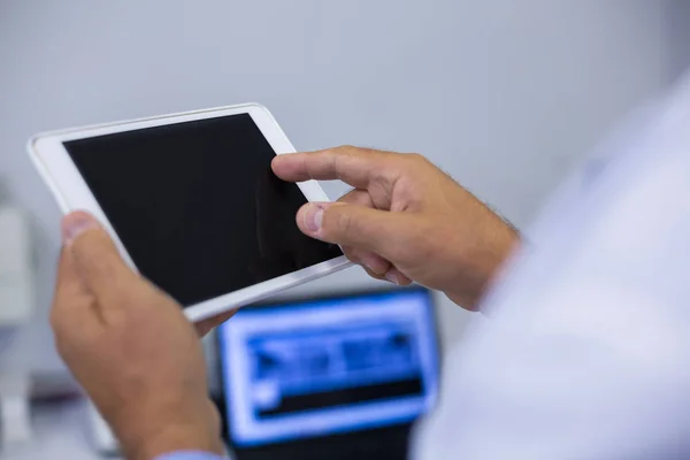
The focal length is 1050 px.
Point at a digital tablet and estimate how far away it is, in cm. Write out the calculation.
Pixel: (192, 202)
Opposite edges: (36, 136), (344, 267)
Span in the image = √((344 - 36)² + (267 - 136)²) = 335 px
Actual span ≈ 25.4 cm
Distance = focal length · actual span / span in the image = 1050 · 25.4 / 335 = 79.6 cm
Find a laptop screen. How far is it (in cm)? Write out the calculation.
Pixel: (329, 367)
Opposite edges: (223, 385), (435, 344)
Span in the image = √((435 - 223)² + (385 - 344)²) = 216 px
Actual span ≈ 25.8 cm
Distance = focal length · actual span / span in the image = 1050 · 25.8 / 216 = 125.4 cm
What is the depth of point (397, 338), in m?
1.300
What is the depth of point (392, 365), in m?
1.288
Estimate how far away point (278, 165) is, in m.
0.852
